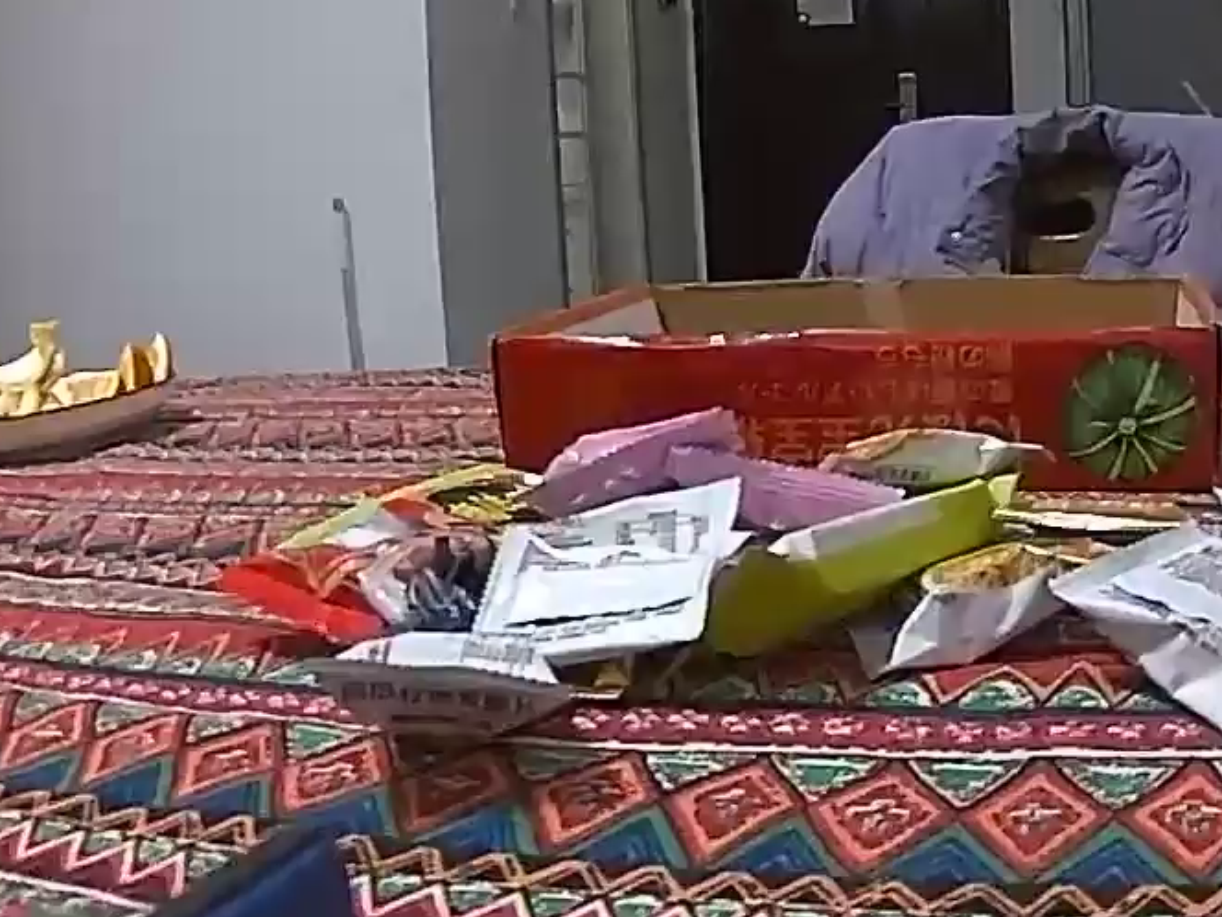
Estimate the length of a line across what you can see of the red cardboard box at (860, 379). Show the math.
Real size ≈ 32.2 cm
Edge pixels: (493, 373), (1218, 385)
Size in pixels = sqrt((1218 - 493)^2 + (385 - 373)^2) = 725 px
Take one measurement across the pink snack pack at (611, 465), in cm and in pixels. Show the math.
Real size ≈ 7.2 cm
Edge pixels: (535, 485), (740, 432)
Size in pixels = sqrt((740 - 535)^2 + (485 - 432)^2) = 212 px
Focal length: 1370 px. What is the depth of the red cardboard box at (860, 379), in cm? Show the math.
Depth = focal length * real size / size in pixels = 1370 * 32.2 / 725 = 60.8 cm
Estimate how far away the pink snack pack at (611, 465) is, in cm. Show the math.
Depth = focal length * real size / size in pixels = 1370 * 7.2 / 212 = 46.5 cm
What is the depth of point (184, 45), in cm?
299.2
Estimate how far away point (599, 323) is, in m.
0.738
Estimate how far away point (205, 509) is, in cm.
61.8
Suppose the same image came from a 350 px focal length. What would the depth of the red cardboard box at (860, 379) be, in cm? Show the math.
Depth = focal length * real size / size in pixels = 350 * 32.2 / 725 = 15.5 cm
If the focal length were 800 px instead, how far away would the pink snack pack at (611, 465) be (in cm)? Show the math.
Depth = focal length * real size / size in pixels = 800 * 7.2 / 212 = 27.2 cm
